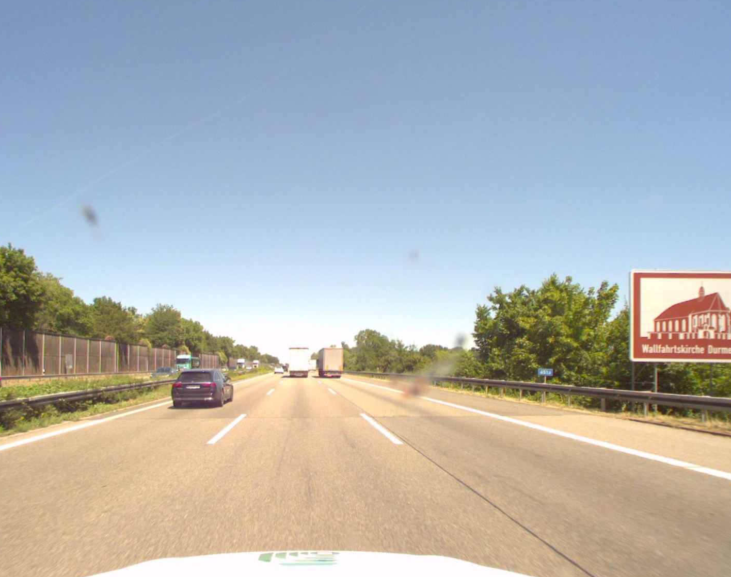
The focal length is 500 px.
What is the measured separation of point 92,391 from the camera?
16445 millimetres

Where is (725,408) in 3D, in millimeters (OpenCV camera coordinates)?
(7755, 2686, 12011)

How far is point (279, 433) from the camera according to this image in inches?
421

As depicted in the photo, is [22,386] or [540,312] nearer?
[22,386]

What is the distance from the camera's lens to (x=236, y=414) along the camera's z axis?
14.7m

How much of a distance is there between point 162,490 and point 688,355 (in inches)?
651

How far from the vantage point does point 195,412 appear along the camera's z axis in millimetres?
15440

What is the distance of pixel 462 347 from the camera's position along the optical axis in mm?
47839

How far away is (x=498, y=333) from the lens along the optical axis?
37.9 metres

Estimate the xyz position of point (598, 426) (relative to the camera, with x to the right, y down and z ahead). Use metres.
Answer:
(5.37, 3.26, 12.35)

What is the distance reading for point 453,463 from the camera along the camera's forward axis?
7776 millimetres

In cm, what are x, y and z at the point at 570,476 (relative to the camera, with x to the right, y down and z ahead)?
(272, 253, 694)

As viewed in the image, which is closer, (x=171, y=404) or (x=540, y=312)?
(x=171, y=404)

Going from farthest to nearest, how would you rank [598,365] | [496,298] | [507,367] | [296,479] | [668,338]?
[496,298]
[507,367]
[598,365]
[668,338]
[296,479]

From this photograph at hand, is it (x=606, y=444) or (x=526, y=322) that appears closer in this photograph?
(x=606, y=444)

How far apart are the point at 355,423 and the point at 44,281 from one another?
56.4 metres

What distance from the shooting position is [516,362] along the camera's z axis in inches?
1150

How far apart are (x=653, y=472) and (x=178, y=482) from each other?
652cm

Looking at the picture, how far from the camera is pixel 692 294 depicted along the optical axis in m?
17.1

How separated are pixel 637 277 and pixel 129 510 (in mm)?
16465

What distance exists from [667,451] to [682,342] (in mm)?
9063

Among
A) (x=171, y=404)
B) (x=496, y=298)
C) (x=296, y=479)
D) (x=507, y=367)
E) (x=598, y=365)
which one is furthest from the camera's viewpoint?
(x=496, y=298)

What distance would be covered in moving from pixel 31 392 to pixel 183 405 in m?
4.46
